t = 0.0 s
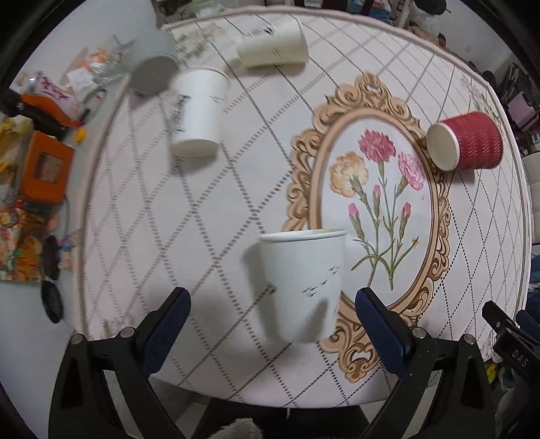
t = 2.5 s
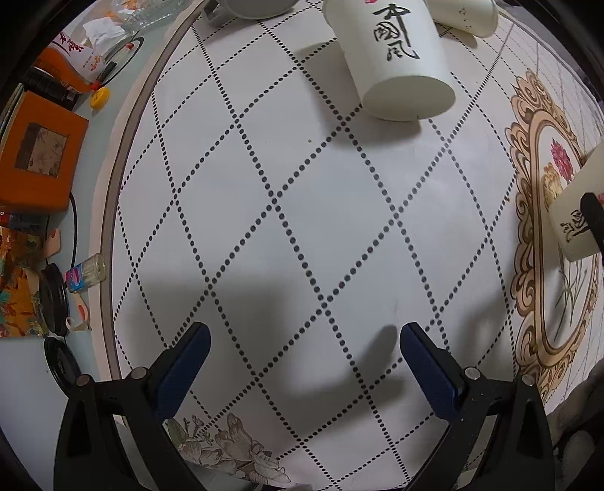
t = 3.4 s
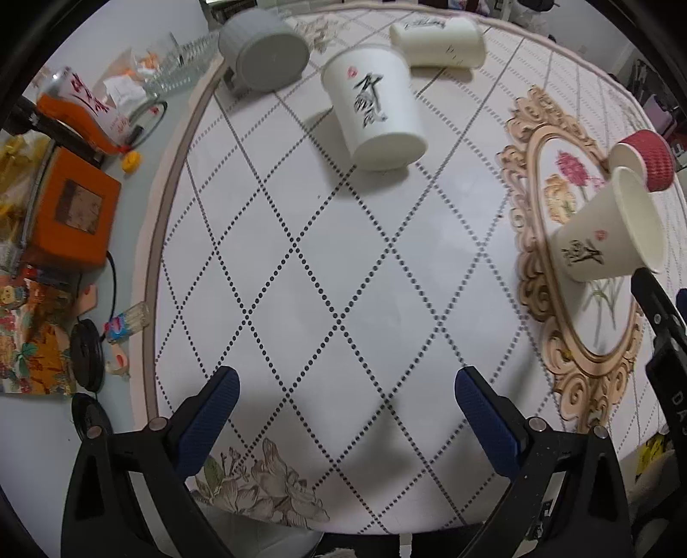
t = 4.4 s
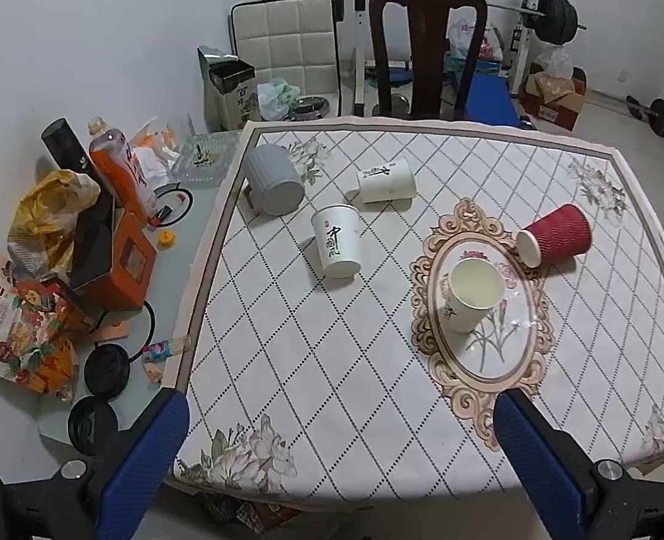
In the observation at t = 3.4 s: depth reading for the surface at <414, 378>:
17.5 cm
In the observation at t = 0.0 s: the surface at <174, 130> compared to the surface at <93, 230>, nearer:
the surface at <174, 130>
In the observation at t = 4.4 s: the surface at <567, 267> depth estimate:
54.7 cm
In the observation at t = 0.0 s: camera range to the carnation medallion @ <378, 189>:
22.8 cm
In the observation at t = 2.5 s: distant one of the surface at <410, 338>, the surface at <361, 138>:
the surface at <361, 138>
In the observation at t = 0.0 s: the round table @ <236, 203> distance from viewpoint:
23.6 cm
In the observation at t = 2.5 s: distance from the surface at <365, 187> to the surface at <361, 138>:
3.2 cm
